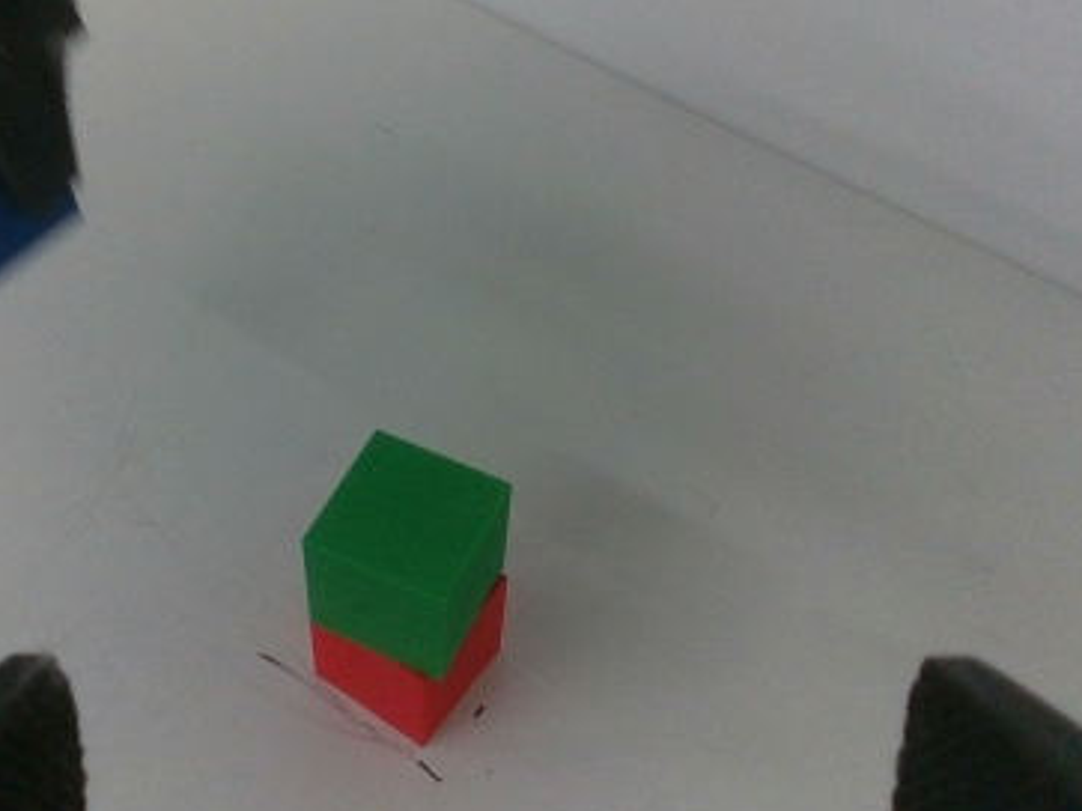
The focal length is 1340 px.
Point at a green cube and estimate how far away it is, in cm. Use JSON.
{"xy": [406, 535], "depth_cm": 41.6}
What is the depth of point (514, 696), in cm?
49.2
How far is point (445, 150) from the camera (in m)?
0.688
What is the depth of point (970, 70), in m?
0.599
